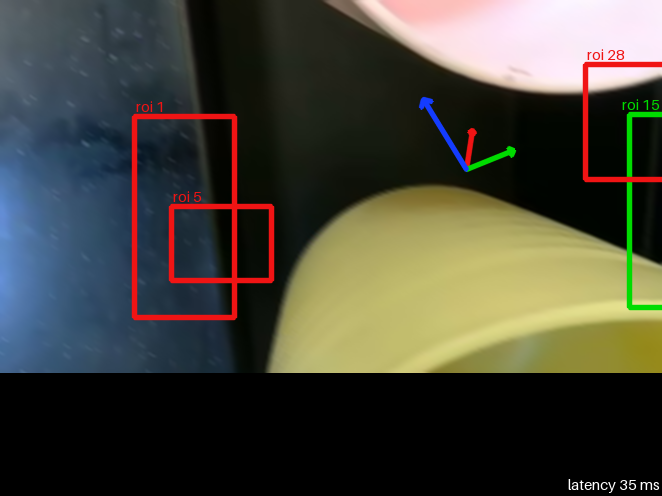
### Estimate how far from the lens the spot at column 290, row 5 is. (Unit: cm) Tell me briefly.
The spot at column 290, row 5 sits about 16.2 cm away.

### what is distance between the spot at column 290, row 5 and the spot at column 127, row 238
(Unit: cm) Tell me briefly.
roughly 6.7 cm

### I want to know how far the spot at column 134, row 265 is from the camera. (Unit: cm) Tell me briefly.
It's 16.5 cm away.

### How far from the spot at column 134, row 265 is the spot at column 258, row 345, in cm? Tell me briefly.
roughly 3.8 cm

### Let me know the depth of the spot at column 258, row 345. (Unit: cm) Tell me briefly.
It's about 17.4 cm away.

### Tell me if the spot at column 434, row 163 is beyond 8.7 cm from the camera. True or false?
True.

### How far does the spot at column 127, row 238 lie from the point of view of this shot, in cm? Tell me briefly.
It's about 16.4 cm away.

